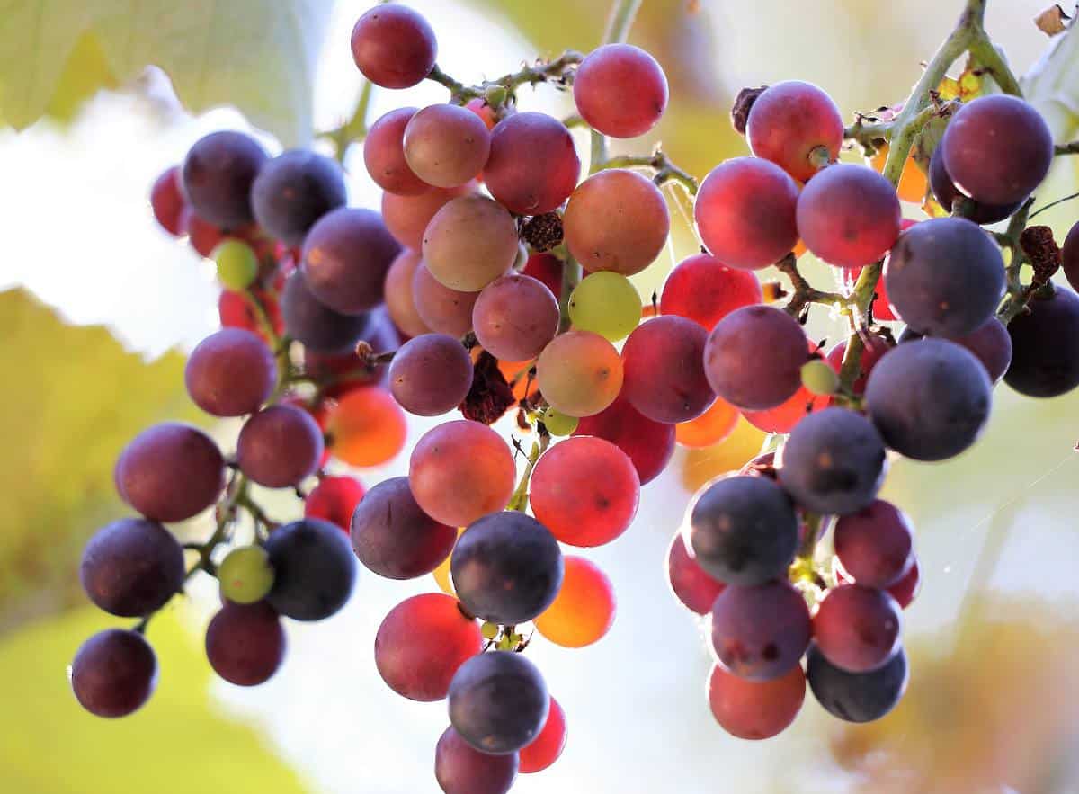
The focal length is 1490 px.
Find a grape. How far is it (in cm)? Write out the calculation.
Pixel: (929, 399)
Opposite edges: (865, 401), (992, 397)
Apparent span = sqrt((992 - 865)^2 + (401 - 397)^2) = 127 px
Real span ≈ 1.5 cm
Distance = focal length * real span / apparent span = 1490 * 1.5 / 127 = 17.6 cm
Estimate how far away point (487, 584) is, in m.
0.192
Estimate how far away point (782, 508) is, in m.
0.178
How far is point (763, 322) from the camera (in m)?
0.190
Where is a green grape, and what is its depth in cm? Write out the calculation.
Pixel: (605, 306)
Opposite edges: (571, 295), (640, 316)
Apparent span = sqrt((640 - 571)^2 + (316 - 295)^2) = 72 px
Real span ≈ 1.1 cm
Distance = focal length * real span / apparent span = 1490 * 1.1 / 72 = 22.8 cm
